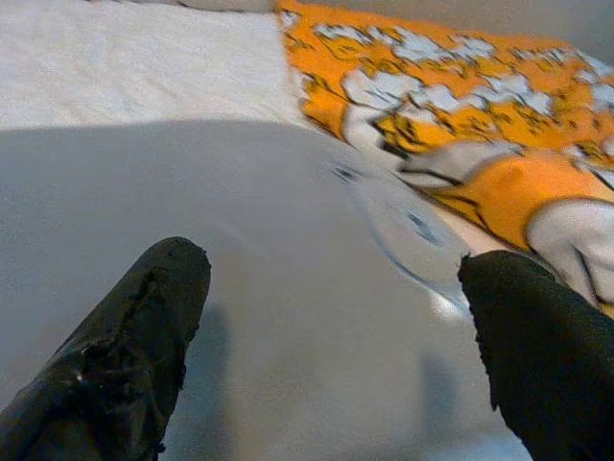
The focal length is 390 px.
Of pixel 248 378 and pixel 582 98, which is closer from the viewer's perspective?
pixel 248 378

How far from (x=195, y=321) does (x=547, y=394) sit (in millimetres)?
71

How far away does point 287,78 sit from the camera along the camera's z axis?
65.8 centimetres

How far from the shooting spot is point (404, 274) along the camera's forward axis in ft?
0.557

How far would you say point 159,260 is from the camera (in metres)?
0.083

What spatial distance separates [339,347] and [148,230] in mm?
85

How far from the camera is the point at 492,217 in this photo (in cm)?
38.9

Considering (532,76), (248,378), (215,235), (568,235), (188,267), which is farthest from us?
(532,76)

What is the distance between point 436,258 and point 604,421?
0.424 feet

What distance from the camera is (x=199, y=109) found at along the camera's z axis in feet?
1.753

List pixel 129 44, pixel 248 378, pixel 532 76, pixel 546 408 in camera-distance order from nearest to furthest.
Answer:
pixel 546 408 → pixel 248 378 → pixel 129 44 → pixel 532 76

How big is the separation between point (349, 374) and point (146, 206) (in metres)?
0.103

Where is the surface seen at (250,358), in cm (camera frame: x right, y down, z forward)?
(-1.8, 4.5, 13.3)

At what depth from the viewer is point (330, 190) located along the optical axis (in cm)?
19.0

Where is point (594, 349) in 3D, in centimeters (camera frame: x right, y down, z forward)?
(4.6, 1.9, 6.1)

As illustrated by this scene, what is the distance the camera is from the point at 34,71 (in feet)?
1.820

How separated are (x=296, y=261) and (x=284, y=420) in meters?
0.057

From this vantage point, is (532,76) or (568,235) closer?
(568,235)

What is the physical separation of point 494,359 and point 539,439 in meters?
0.018

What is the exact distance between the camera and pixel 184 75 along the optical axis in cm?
61.2

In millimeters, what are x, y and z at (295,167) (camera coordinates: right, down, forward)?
(-4, -30, 199)

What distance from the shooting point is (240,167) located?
0.188 meters

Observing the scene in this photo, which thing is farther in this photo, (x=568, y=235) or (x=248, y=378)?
(x=568, y=235)
